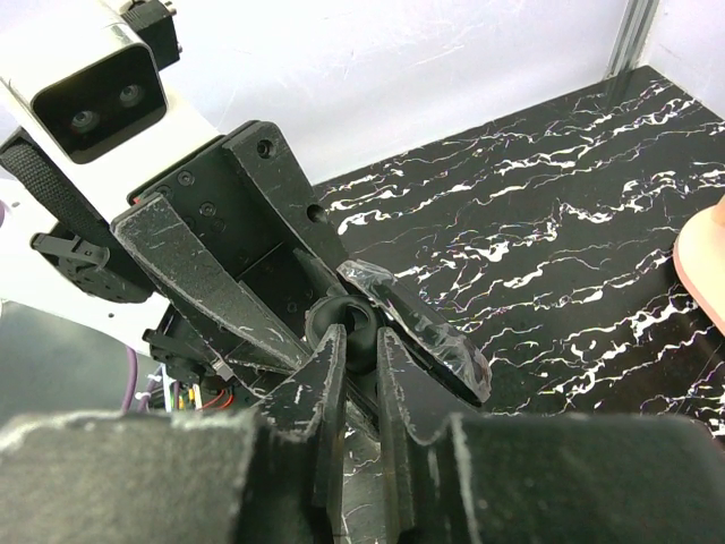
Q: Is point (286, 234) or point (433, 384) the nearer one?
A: point (433, 384)
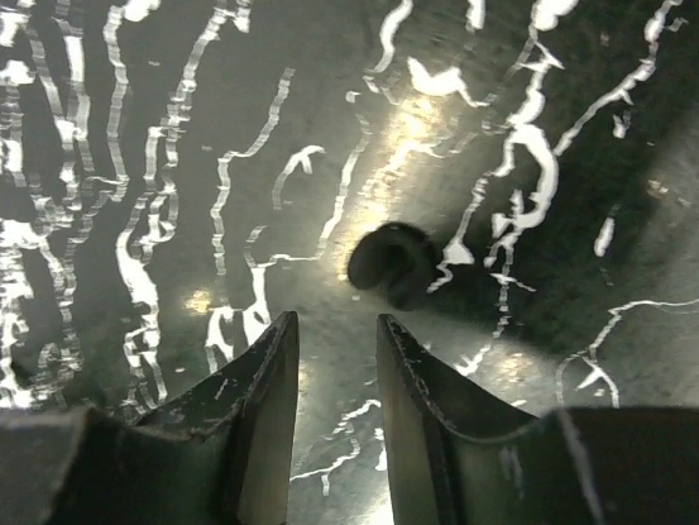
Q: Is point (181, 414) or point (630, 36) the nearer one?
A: point (181, 414)
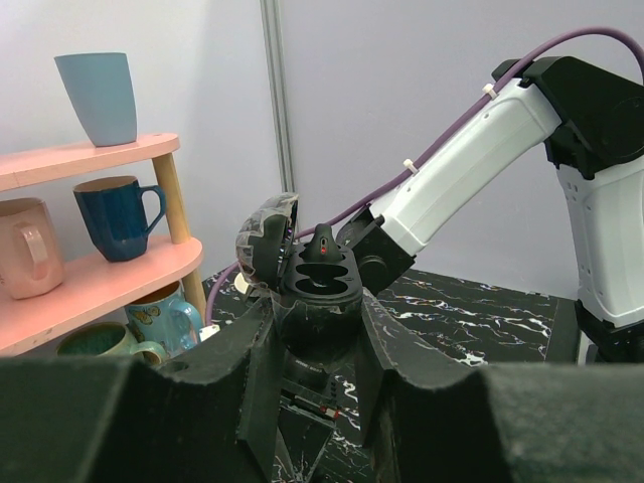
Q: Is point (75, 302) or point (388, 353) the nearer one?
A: point (388, 353)
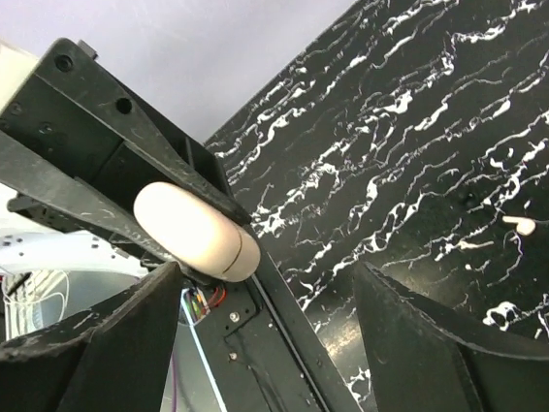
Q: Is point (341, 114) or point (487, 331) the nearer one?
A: point (487, 331)
